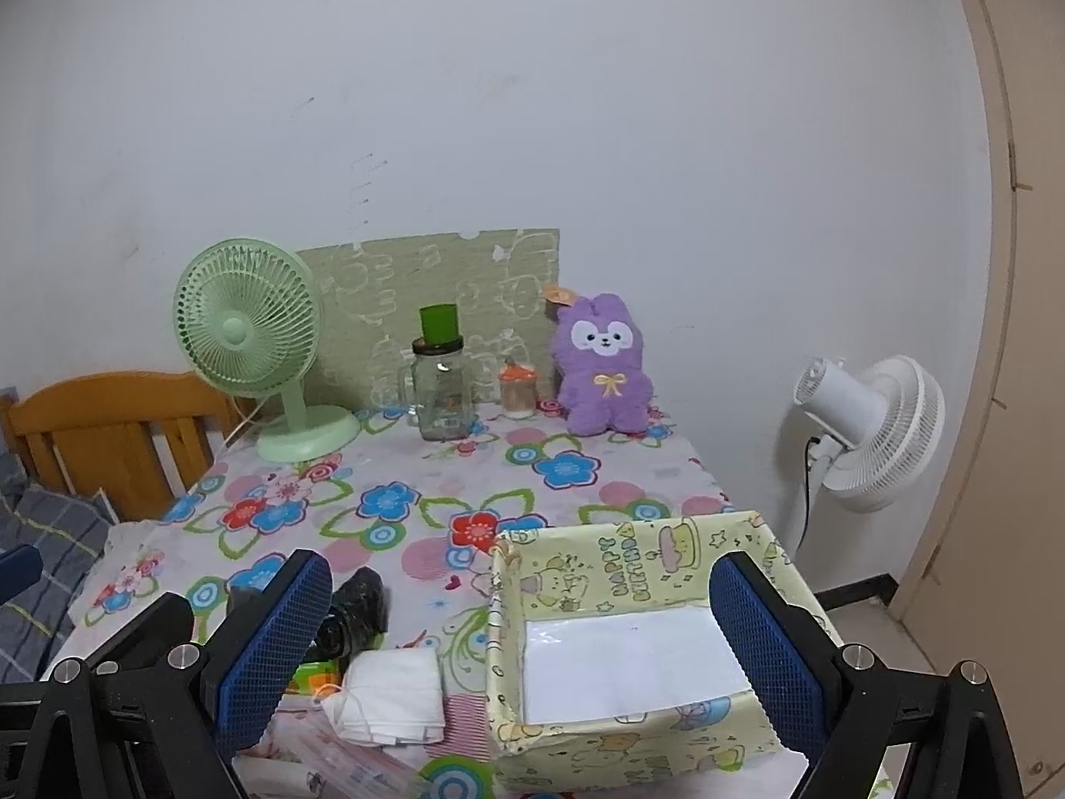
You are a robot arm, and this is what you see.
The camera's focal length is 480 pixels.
The estimated width of the purple plush bunny @ (598, 341) is 11.8 centimetres.
A string stretched from the white cloth @ (388, 702) to the purple plush bunny @ (598, 341) would measure 54.1 centimetres.
The distance of the yellow patterned box @ (555, 573) from the green desk fan @ (247, 309) is about 46.1 centimetres.
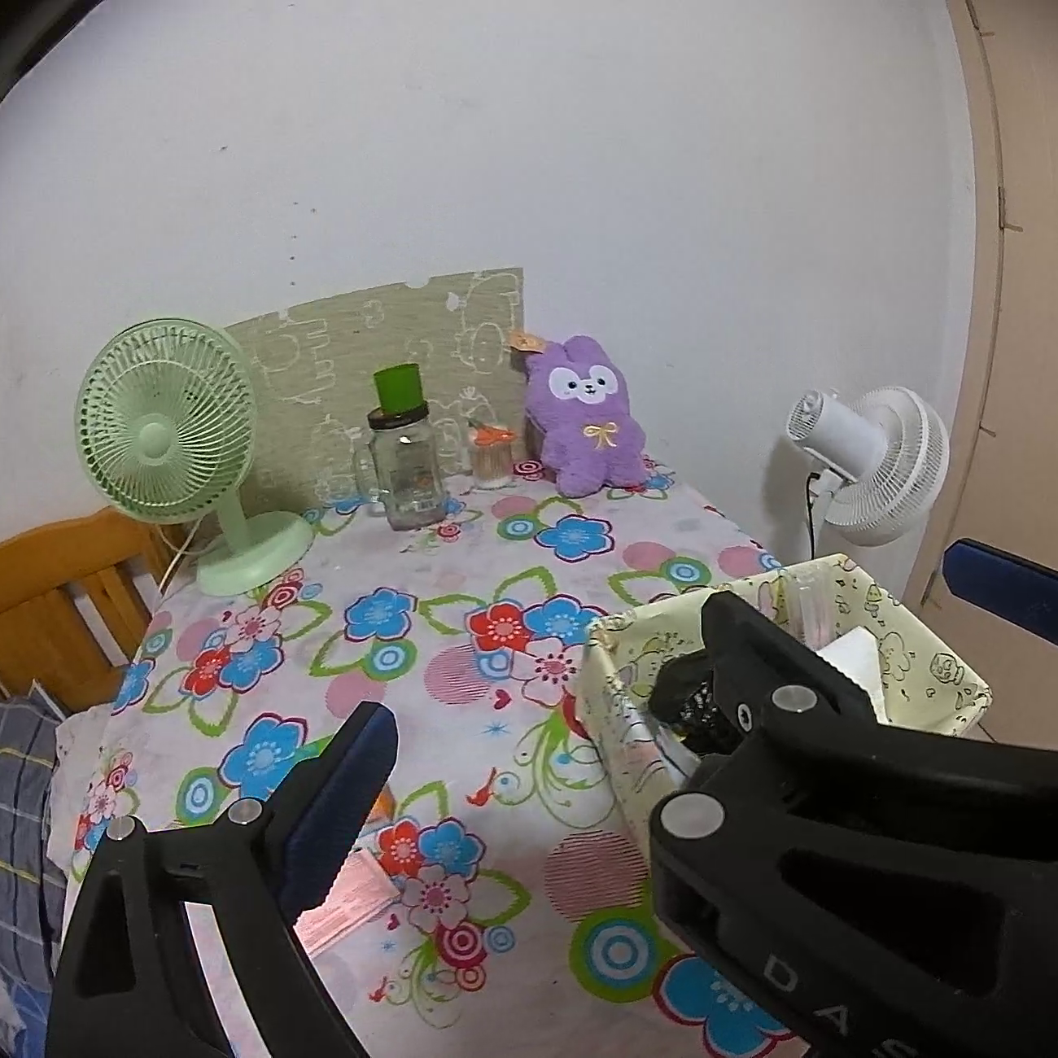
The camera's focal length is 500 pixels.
The estimated width of the purple plush toy @ (577, 398) is 11.7 centimetres.
A string stretched from the green desk fan @ (161, 468) to the purple plush toy @ (577, 398) would measure 47.9 centimetres.
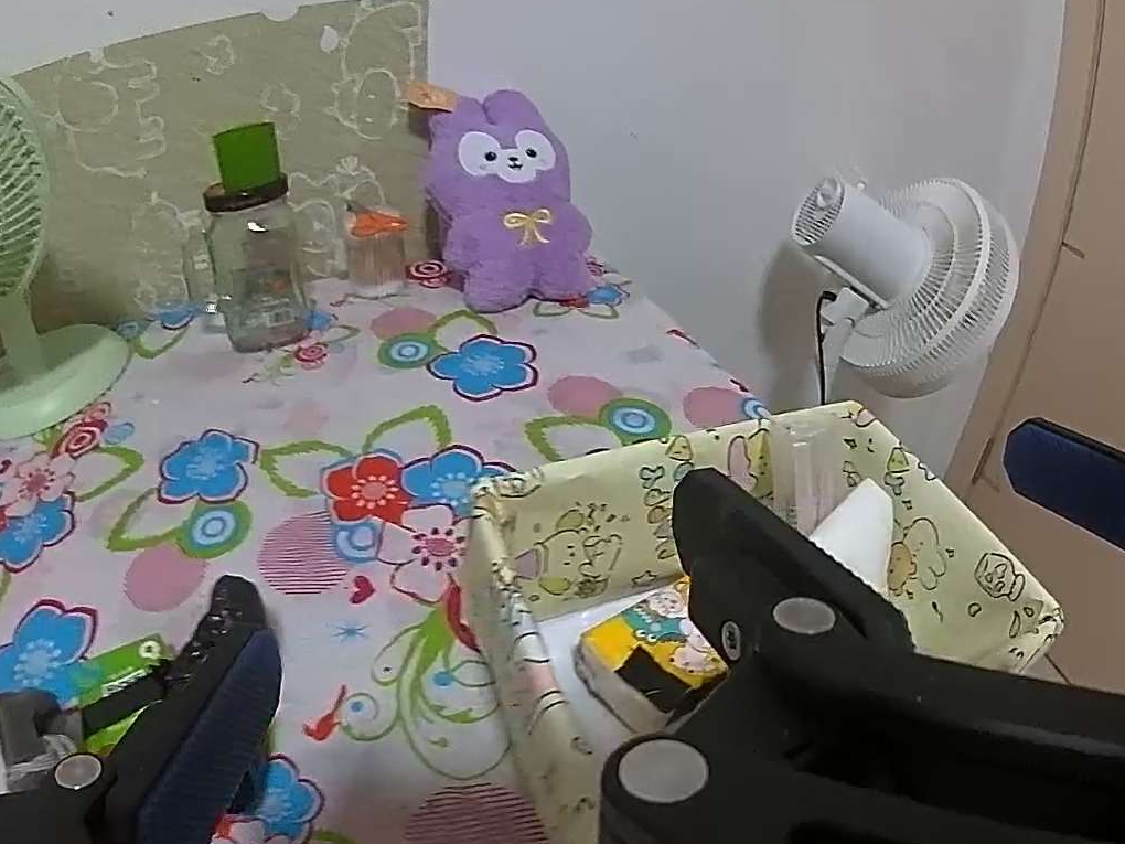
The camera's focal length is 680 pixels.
The estimated width of the purple plush rabbit @ (500, 171) is 11.7 centimetres.
